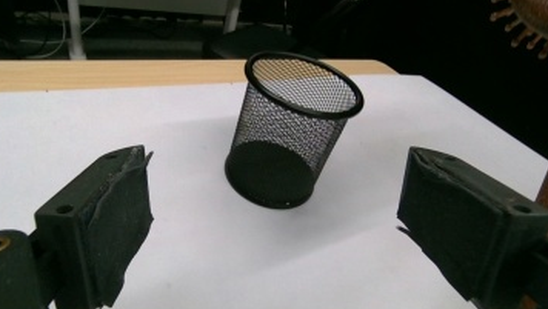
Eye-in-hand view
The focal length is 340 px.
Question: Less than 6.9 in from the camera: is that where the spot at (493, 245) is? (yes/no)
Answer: Yes

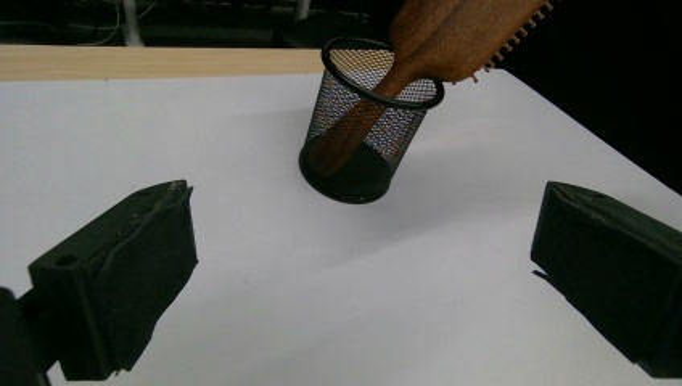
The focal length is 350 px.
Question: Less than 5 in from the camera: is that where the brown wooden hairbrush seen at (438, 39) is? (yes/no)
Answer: No

